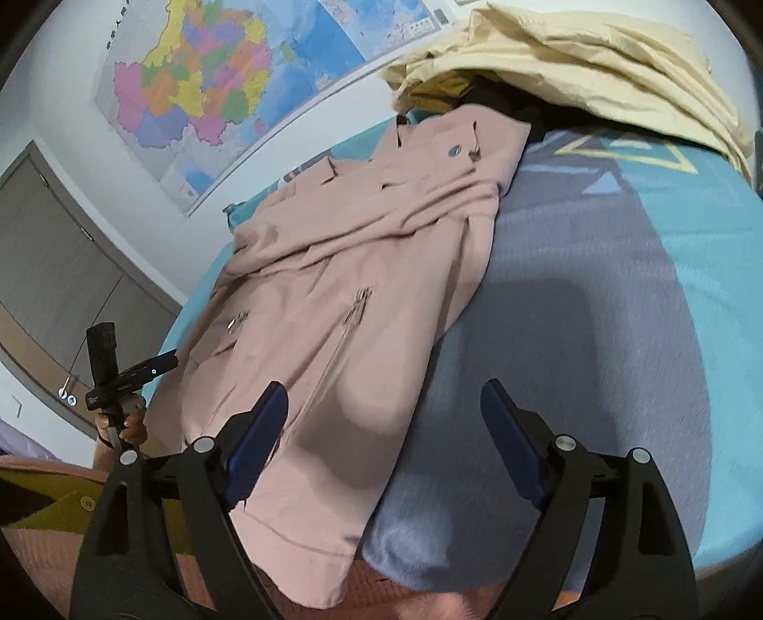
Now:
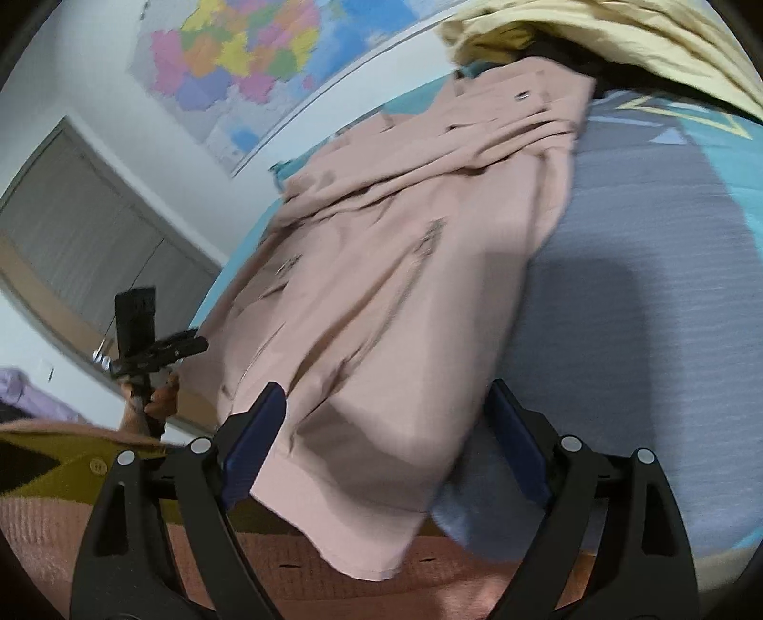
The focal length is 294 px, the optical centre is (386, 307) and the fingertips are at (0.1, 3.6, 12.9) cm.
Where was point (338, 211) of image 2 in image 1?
[281, 270]
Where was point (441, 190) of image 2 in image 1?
[372, 255]
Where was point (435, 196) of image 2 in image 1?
[365, 262]
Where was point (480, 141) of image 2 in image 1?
[408, 207]
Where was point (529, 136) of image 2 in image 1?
[455, 200]
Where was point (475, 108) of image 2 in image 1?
[410, 164]
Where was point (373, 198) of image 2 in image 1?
[311, 260]
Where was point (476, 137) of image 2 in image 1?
[406, 202]
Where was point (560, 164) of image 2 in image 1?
[481, 232]
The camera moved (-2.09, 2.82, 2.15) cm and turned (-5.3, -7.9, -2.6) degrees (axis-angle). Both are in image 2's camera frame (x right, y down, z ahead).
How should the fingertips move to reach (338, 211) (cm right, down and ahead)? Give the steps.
Same point in image 1: (281, 270)
Lens distortion: too large to triangulate
Depth by eye ≈ 31.0 cm
Right of the camera ≈ -5.3 cm
Down from the camera ≈ -10.5 cm
Offset = (right, down, depth) − fingertips = (-5.3, -10.5, 31.0) − (0.1, 3.6, 12.9) = (-5.4, -14.1, 18.1) cm
If I closed now, would that point be between the fingertips? no
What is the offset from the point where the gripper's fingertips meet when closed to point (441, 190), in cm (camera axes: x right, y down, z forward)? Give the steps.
Same point in image 1: (372, 255)
Lens distortion: too large to triangulate
Depth by eye ≈ 21.4 cm
Right of the camera ≈ 4.3 cm
Down from the camera ≈ -9.1 cm
Offset = (right, down, depth) − fingertips = (4.3, -9.1, 21.4) − (0.1, 3.6, 12.9) = (4.2, -12.7, 8.5) cm
If I closed now, would that point be between the fingertips? no
